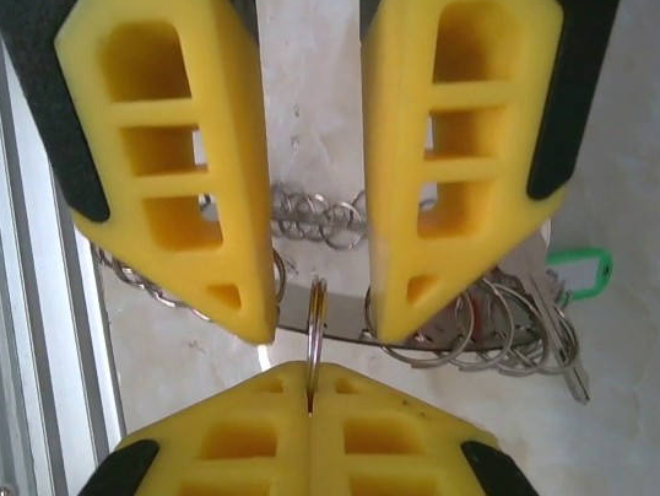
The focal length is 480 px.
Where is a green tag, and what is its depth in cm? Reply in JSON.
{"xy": [580, 268], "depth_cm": 20.9}
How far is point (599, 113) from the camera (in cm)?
21.1
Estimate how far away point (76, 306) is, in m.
0.27
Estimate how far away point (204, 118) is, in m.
0.06
